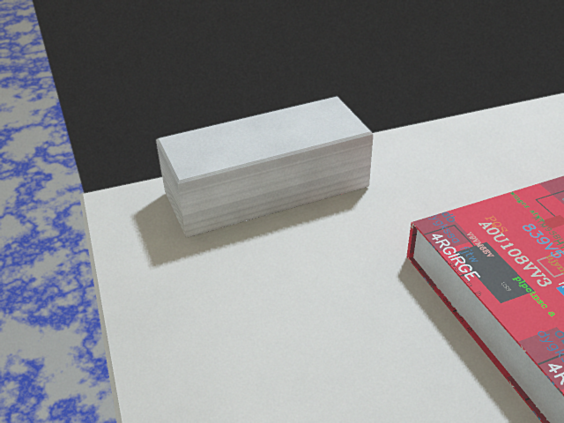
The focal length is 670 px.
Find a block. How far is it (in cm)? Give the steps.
Pixel: (263, 164)
Opposite edges: (165, 189), (372, 138)
Apparent size = sqrt((372 - 165)**2 + (189 - 138)**2) = 213 px
True size ~ 10.2 cm
Distance = focal length * true size / apparent size = 670 * 10.2 / 213 = 32.1 cm
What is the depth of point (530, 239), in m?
0.275
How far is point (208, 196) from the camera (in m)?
0.301
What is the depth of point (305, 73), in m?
0.624
